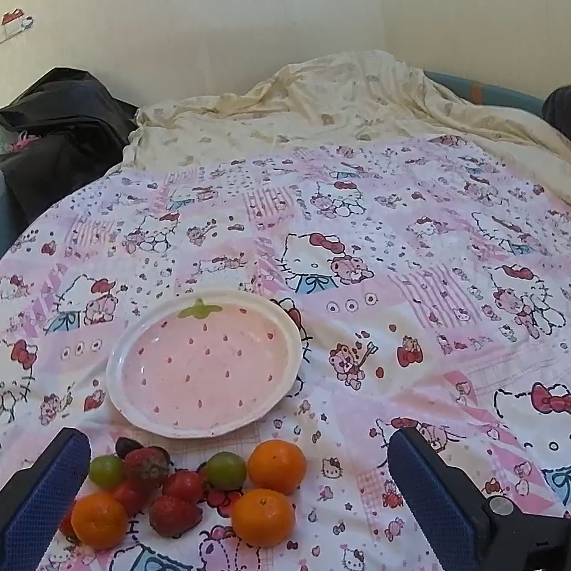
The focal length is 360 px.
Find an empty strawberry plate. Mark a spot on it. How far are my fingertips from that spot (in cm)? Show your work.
Where the fingertips would meet: at (242, 427), depth ≈ 12.9 cm
Empty strawberry plate: at (204, 364), depth ≈ 38.2 cm
Ahead = object depth - fingertip depth = 38.2 - 12.9 = 25.3 cm
Right of the fingertips ≈ -3.8 cm
Down from the fingertips ≈ 0.3 cm
Straight-line distance = √(ahead² + right² + down²) = √(25.3² + (-3.8)² + 0.3²) = 25.6 cm
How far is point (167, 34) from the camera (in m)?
1.187
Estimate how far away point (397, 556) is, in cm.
18.9
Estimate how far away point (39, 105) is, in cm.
98.0
